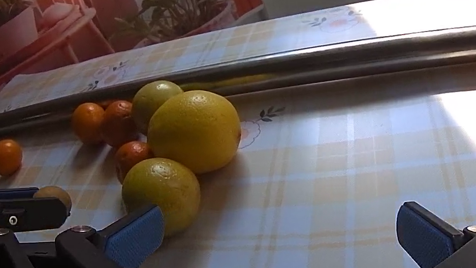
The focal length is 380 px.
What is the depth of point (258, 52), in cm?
36.8
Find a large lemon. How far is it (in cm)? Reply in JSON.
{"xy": [194, 129], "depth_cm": 22.7}
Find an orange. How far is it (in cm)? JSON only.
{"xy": [5, 155], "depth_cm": 31.5}
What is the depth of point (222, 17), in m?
1.13
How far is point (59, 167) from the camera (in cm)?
31.3
